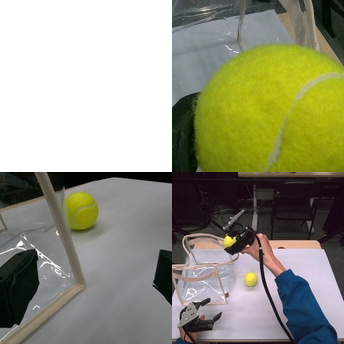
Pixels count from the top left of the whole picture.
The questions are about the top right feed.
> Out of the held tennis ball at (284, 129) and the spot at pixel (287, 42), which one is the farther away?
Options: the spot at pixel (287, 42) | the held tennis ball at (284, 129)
the spot at pixel (287, 42)
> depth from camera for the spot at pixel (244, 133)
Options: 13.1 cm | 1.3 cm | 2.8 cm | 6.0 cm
6.0 cm
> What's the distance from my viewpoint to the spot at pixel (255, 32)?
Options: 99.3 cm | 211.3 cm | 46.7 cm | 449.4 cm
46.7 cm
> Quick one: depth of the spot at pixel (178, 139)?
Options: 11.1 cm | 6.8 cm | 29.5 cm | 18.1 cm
6.8 cm
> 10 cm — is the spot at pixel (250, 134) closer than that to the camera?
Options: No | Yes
Yes
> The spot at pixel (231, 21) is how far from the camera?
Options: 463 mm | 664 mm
463 mm
